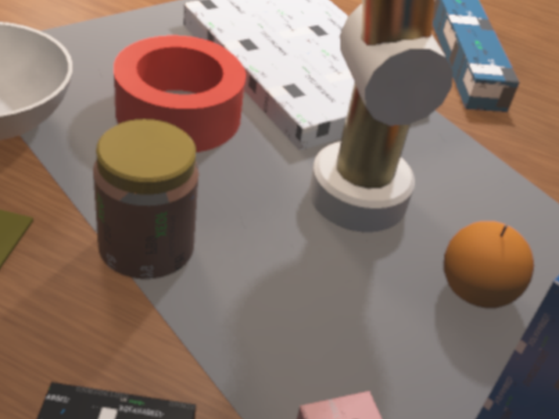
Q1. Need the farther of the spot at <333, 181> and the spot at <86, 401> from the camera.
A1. The spot at <333, 181>, I'd say.

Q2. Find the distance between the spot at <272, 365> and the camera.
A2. That's 50.4 centimeters.

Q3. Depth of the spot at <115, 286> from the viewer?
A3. Roughly 53.9 centimeters.

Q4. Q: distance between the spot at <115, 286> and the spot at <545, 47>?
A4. Looks like 60.8 centimeters.

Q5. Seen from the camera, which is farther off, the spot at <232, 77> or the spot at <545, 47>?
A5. The spot at <545, 47> is the farther one.

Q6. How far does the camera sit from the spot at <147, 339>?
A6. The depth is 50.9 centimeters.

